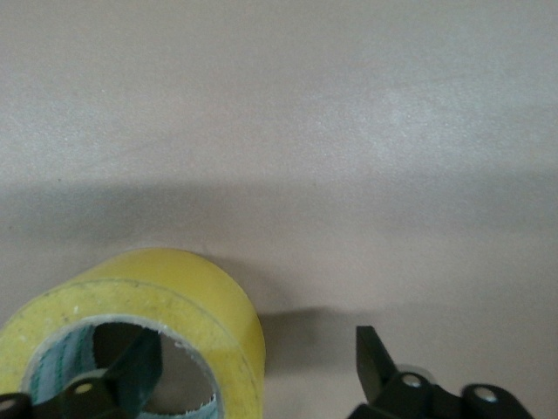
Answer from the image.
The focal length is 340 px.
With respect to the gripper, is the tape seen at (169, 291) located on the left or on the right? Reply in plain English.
The tape seen at (169, 291) is positioned to the gripper's left.
